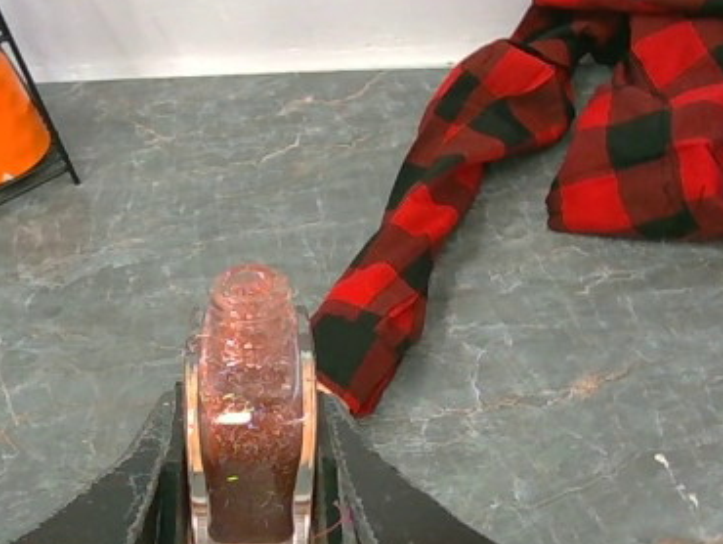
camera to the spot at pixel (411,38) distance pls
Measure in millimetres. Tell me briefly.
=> About 708 mm.
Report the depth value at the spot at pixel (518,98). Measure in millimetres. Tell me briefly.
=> Approximately 562 mm.
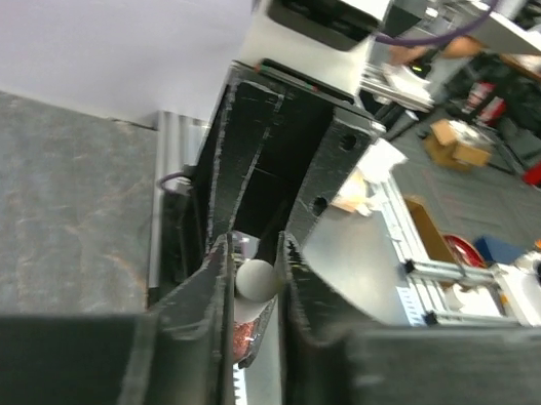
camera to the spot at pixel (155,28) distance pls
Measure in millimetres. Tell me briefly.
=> About 647 mm.
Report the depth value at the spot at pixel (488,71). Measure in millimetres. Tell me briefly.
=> Approximately 3704 mm.
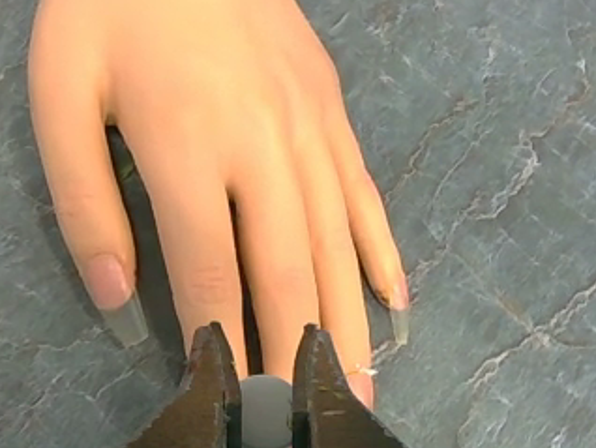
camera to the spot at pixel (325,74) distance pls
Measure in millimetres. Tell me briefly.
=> About 212 mm.
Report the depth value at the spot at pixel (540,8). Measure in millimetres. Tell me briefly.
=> Approximately 282 mm.
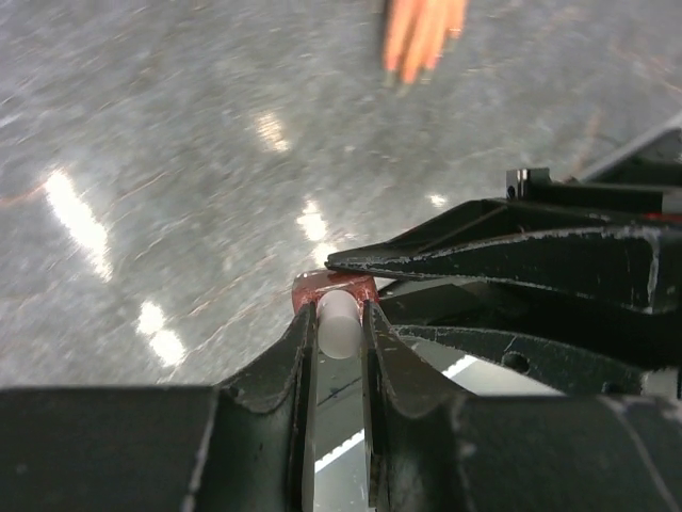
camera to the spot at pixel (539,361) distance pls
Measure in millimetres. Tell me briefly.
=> About 142 mm.
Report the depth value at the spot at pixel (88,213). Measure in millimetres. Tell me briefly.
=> Approximately 260 mm.
